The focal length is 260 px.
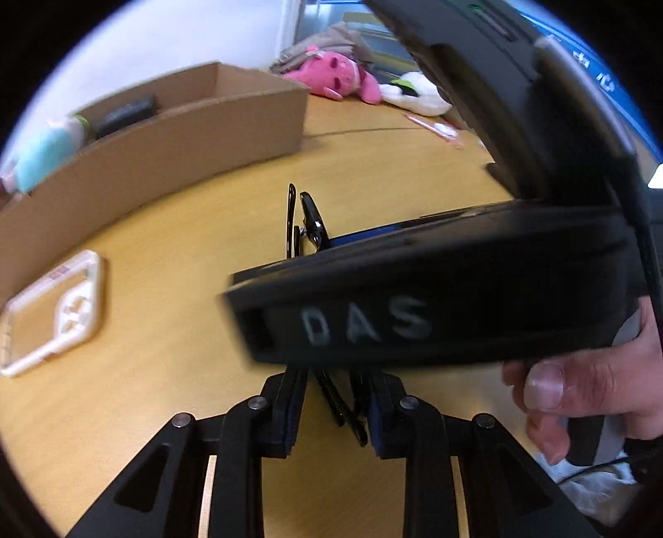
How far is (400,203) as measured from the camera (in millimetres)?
230

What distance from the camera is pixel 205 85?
0.334m

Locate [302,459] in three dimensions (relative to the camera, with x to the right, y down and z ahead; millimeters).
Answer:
(-15, 84, 101)

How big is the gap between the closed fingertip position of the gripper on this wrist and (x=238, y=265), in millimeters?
84

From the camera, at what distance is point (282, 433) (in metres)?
0.064

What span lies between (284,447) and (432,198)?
10.44 inches

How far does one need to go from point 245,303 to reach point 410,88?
621mm

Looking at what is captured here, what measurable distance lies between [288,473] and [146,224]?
8.17 inches

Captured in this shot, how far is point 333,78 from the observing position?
0.382m

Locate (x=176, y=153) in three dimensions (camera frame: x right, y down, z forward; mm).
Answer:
(-129, -110, 159)

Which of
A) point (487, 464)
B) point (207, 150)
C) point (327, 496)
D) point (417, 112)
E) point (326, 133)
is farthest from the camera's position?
point (417, 112)

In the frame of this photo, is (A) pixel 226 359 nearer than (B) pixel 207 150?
Yes

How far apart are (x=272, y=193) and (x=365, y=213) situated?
0.272 ft

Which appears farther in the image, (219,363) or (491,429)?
(219,363)

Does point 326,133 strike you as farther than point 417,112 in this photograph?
No

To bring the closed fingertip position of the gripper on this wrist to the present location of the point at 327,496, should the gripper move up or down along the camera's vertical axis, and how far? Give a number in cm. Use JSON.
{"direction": "down", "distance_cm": 6.7}

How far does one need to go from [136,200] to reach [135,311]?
0.107m

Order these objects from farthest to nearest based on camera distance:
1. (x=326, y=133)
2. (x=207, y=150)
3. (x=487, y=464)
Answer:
(x=326, y=133) → (x=207, y=150) → (x=487, y=464)

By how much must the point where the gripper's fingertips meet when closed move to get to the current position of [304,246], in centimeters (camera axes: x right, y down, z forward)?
(-2.0, -6.2, 4.5)

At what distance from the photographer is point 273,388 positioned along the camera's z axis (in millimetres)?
84

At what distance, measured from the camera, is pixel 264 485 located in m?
0.090

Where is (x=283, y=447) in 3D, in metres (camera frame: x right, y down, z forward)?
(-0.014, 0.046, 0.061)

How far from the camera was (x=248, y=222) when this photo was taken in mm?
183

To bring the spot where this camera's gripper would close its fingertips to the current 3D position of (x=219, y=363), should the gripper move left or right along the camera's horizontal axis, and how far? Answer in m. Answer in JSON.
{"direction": "left", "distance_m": 0.061}

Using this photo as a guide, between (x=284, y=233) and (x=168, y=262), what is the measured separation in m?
0.088

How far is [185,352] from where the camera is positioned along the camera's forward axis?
0.396 ft

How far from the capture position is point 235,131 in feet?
0.594
